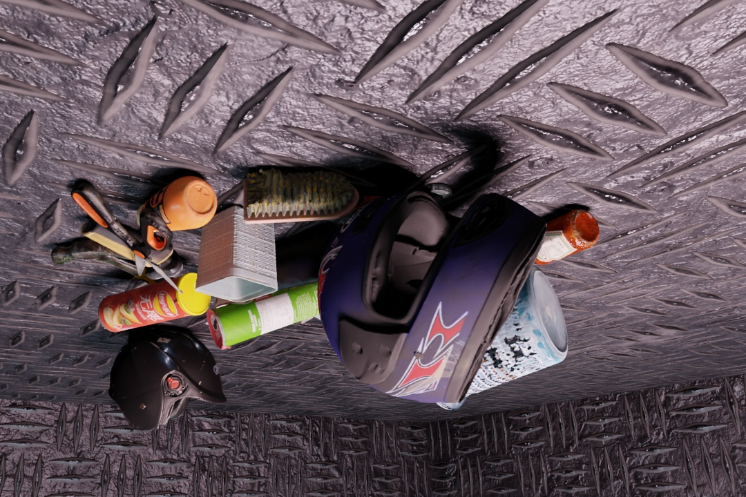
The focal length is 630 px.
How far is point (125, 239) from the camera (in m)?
0.85
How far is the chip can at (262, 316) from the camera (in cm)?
110.0
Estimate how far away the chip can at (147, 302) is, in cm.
109.1
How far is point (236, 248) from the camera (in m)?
0.86
